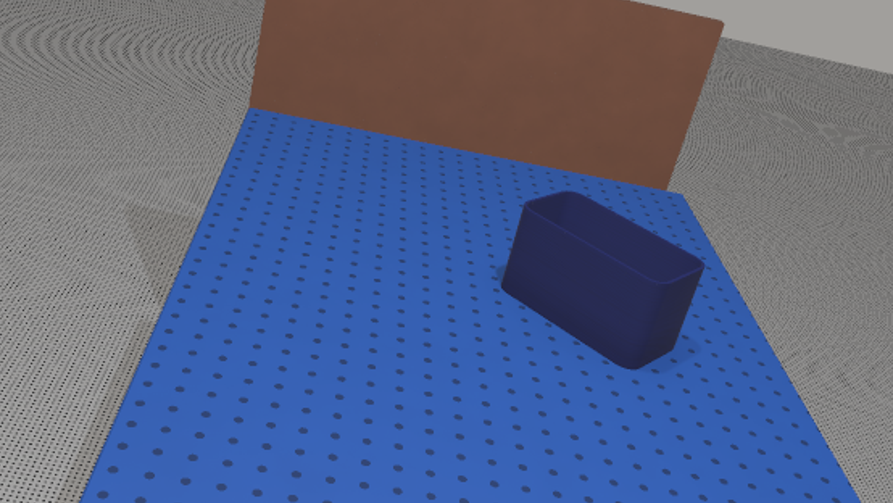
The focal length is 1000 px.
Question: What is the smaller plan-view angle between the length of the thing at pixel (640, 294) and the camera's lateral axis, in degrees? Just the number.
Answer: 43

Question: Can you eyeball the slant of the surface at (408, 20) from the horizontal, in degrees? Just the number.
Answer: 90

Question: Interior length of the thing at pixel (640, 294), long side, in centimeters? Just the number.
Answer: 18

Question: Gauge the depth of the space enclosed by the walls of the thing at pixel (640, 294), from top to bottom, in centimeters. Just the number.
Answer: 10

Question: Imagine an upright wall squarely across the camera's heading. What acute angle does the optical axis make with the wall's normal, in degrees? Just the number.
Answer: 27

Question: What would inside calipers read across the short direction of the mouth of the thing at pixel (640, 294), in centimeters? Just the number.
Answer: 9

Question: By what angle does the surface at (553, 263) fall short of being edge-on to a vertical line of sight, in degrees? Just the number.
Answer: 0

